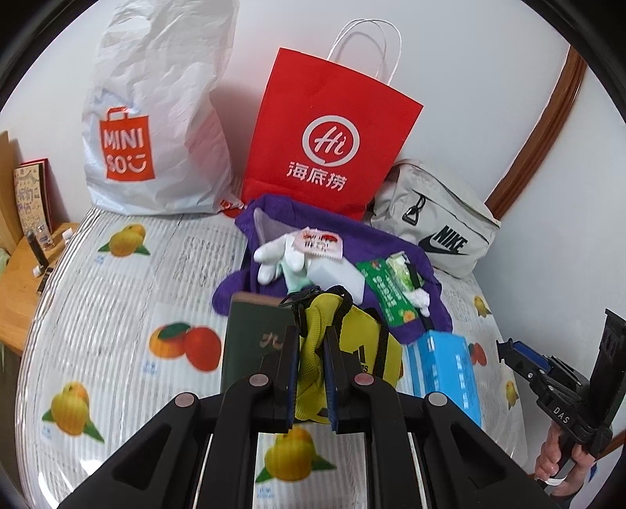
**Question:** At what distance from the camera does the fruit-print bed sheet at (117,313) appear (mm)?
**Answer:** 213 mm

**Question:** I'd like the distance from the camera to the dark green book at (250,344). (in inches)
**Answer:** 7.7 in

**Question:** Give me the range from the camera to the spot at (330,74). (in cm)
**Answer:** 23.9 cm

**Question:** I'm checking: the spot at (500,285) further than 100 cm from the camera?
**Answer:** nope

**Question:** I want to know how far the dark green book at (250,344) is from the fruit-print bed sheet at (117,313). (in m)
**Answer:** 0.176 m

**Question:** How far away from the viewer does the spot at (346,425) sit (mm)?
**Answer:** 64 mm

